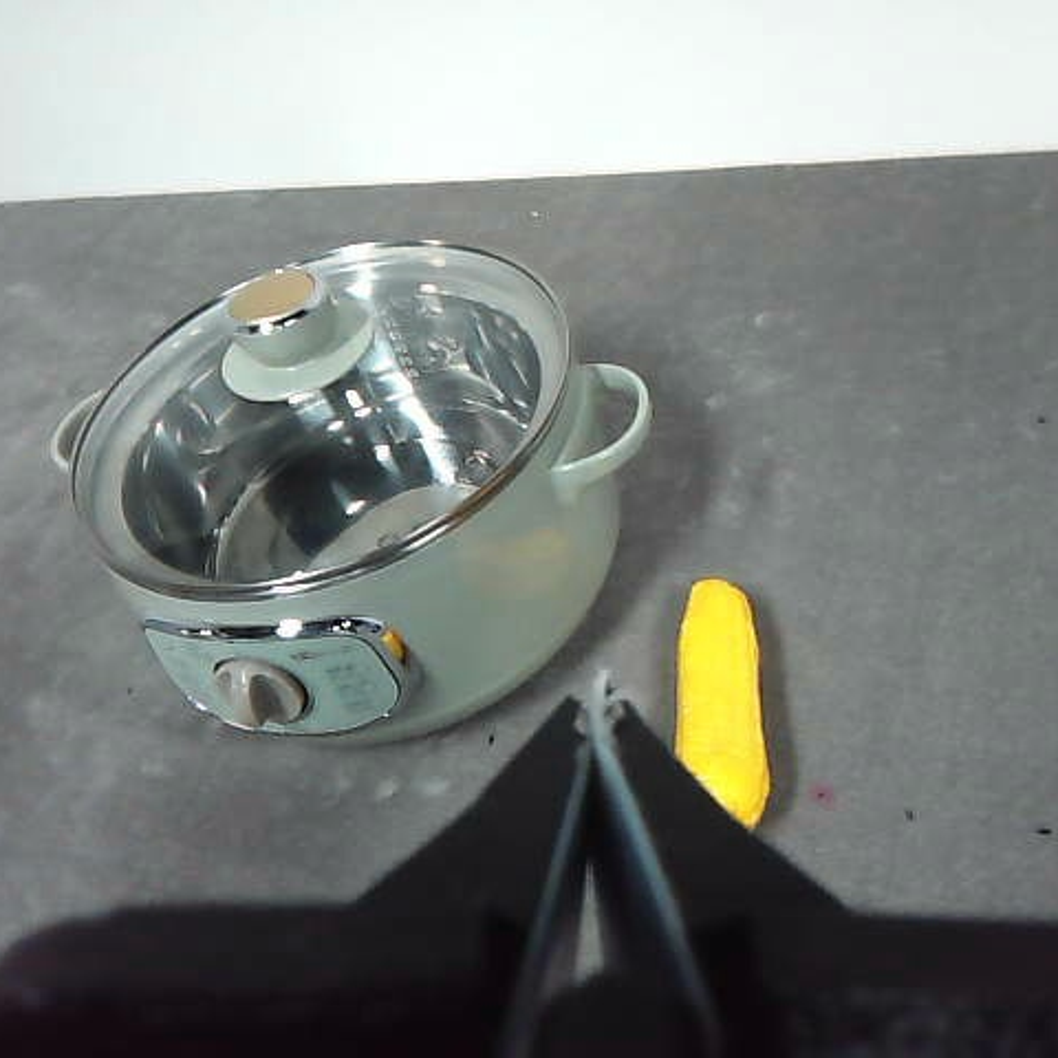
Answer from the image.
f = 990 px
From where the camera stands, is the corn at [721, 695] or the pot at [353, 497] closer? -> corn
